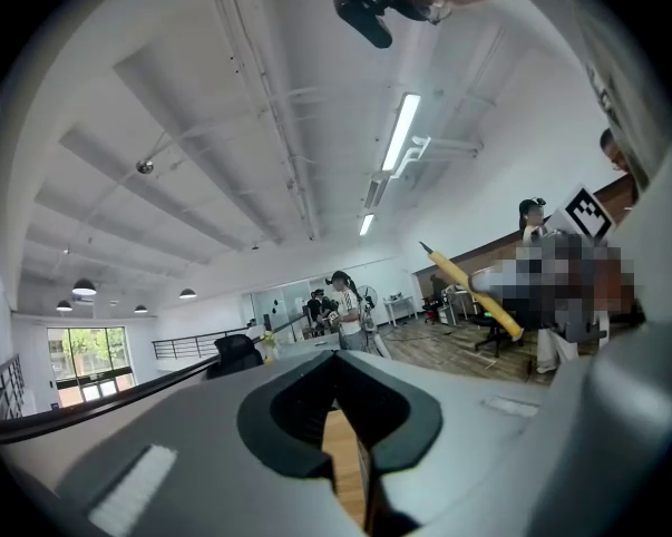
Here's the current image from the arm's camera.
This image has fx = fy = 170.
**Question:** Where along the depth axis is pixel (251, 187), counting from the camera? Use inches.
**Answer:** roughly 115.9 in

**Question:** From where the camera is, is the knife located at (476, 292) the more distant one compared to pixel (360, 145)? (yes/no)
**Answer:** no

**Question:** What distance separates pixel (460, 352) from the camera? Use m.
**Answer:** roughly 2.030 m

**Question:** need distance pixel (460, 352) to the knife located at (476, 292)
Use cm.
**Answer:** roughly 286.2 cm

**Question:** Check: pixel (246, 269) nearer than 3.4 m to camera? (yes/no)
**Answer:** no

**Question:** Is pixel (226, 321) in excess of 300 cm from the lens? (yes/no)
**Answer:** yes

